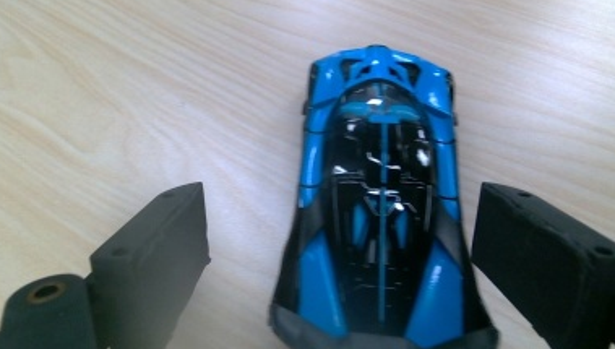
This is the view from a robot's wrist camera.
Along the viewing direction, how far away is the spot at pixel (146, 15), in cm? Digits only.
22.3

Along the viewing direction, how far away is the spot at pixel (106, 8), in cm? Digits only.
22.9

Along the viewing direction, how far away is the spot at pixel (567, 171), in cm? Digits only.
16.0

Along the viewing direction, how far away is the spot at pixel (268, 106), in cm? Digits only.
18.5

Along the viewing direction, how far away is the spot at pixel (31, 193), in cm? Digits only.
16.6

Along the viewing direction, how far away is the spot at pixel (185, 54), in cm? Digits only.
20.5

